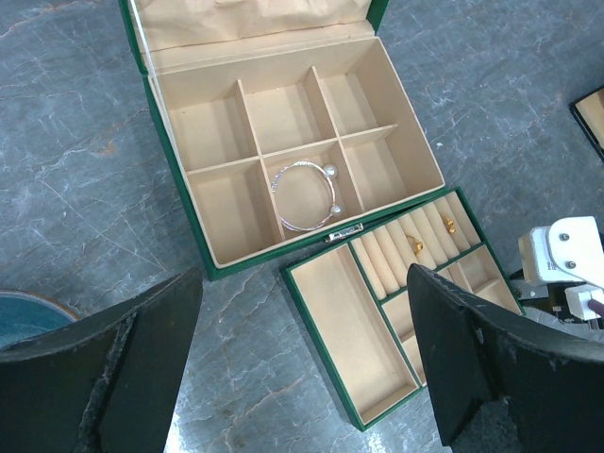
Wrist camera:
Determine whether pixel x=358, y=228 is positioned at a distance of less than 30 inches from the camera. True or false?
True.
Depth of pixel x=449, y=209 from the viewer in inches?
15.5
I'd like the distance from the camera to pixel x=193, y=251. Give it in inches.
13.0
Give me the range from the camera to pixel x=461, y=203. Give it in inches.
15.7
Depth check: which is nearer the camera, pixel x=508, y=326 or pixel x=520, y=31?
pixel x=508, y=326
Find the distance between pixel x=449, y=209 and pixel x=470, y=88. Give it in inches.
7.3
